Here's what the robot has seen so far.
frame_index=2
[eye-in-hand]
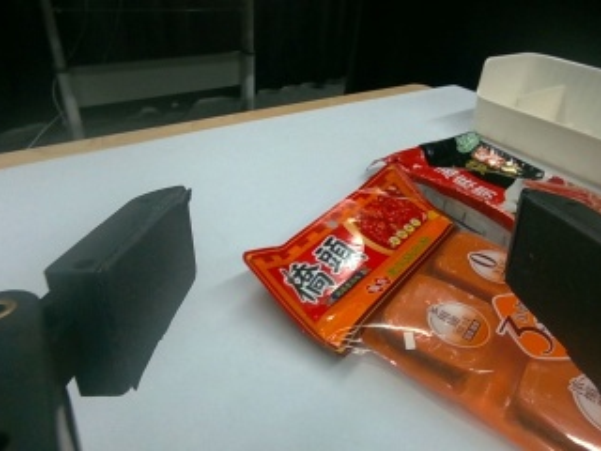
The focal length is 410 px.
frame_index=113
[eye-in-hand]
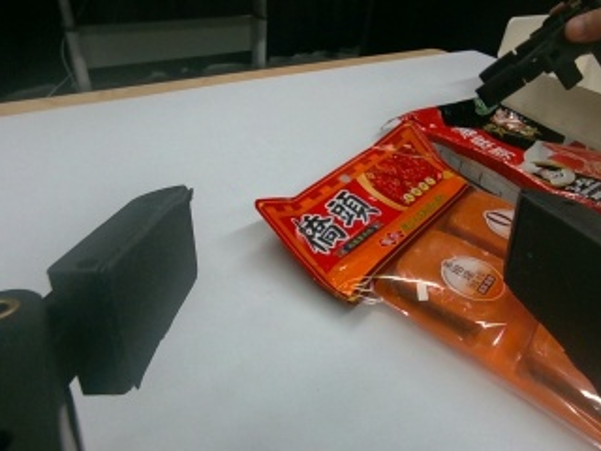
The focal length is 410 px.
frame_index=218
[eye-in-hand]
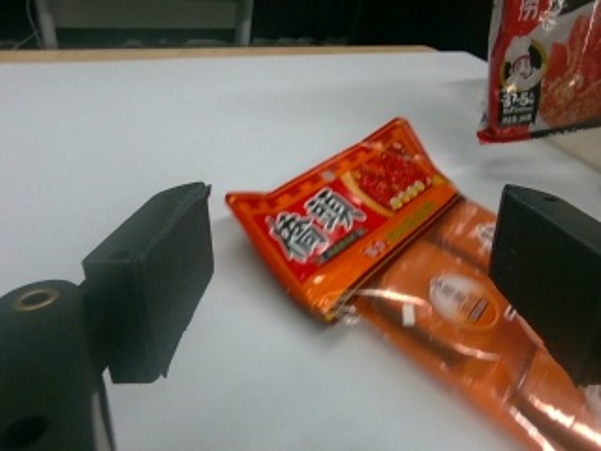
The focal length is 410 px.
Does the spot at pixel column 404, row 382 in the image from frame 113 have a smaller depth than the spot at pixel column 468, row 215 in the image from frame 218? Yes
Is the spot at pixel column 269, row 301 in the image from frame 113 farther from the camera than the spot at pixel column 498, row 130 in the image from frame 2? No
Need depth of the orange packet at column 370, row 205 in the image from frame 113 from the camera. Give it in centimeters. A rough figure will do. 29 centimeters
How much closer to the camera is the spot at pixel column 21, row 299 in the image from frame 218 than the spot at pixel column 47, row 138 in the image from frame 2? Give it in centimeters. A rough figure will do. 176 centimeters
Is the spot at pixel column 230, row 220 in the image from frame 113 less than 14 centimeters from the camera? No
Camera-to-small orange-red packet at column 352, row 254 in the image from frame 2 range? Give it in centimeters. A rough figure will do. 29 centimeters
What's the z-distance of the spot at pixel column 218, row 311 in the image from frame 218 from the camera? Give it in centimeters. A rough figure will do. 20 centimeters
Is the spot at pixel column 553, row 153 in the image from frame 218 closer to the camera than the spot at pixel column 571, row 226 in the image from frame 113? No
